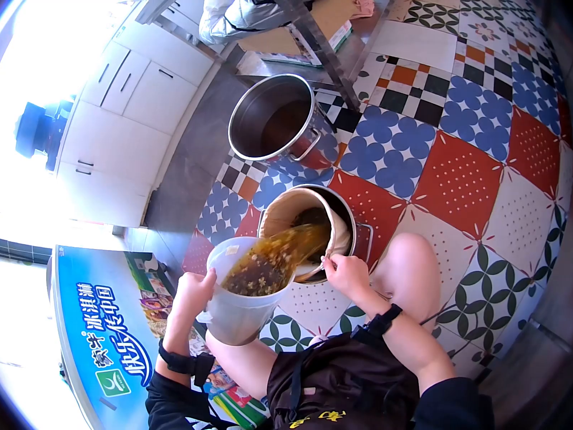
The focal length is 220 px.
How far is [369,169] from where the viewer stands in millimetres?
740

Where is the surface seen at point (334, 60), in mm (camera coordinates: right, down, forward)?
(139, -440, 507)

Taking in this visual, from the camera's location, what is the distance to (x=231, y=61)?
4.309 feet

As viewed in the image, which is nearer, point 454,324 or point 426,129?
point 454,324

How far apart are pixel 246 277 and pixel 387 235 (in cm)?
47.1

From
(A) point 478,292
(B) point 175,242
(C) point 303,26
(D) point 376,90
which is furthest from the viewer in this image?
(B) point 175,242

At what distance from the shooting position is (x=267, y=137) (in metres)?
0.813

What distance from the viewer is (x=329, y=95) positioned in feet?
2.842

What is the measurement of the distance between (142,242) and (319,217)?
5.658ft

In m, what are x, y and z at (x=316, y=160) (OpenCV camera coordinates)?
(0.117, -0.211, 0.830)

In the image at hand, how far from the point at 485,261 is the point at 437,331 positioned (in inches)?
11.19

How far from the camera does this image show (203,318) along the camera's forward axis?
1.423 ft

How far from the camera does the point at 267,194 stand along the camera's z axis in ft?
3.154

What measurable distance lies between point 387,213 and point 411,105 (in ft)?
1.450

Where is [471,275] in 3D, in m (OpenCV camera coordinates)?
(0.607, 0.207, 0.512)

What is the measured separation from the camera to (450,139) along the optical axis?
1.952 feet

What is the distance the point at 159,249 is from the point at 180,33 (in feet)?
4.853

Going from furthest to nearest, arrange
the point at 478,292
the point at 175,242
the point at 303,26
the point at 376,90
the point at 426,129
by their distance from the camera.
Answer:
the point at 175,242 > the point at 376,90 > the point at 426,129 > the point at 478,292 > the point at 303,26

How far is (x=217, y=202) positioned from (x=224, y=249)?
702 mm

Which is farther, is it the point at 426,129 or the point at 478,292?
the point at 426,129

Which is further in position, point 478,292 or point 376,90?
point 376,90

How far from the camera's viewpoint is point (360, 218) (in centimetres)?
73.5

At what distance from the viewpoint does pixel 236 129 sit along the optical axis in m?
0.720
